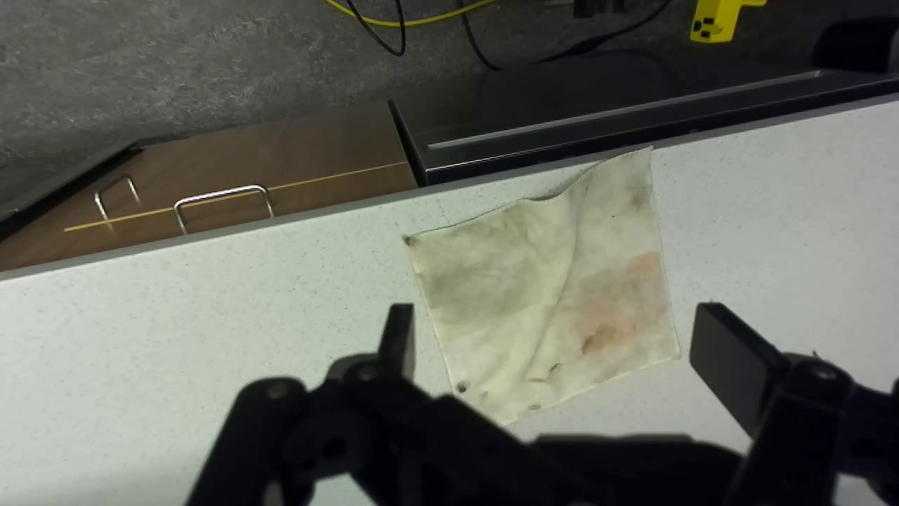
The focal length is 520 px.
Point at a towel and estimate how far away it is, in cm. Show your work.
Location: (541, 275)
Edges: (437, 337), (660, 252)
Size in the image = √((660 - 437)² + (337 - 252)²) = 239 px
Real size ≈ 27.4 cm
Depth = focal length × real size / size in the image = 520 × 27.4 / 239 = 59.6 cm
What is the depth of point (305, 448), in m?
0.110
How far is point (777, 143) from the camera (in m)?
0.553
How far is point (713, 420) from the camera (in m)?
0.724
